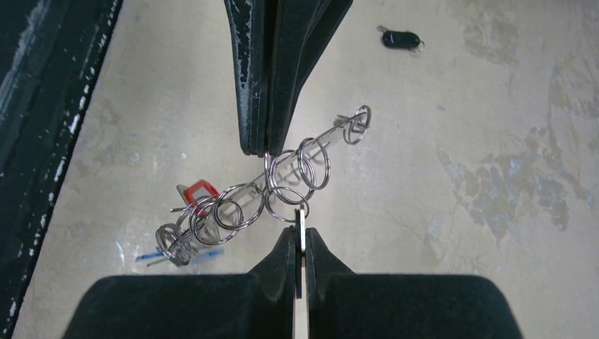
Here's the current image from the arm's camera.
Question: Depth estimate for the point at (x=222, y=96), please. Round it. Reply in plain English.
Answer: From the lens, the point at (x=222, y=96) is about 32 centimeters away.

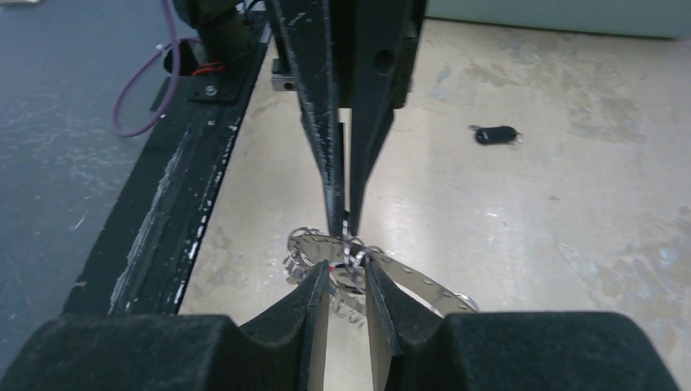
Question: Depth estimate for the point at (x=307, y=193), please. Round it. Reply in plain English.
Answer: From the lens, the point at (x=307, y=193) is about 40 centimeters away.

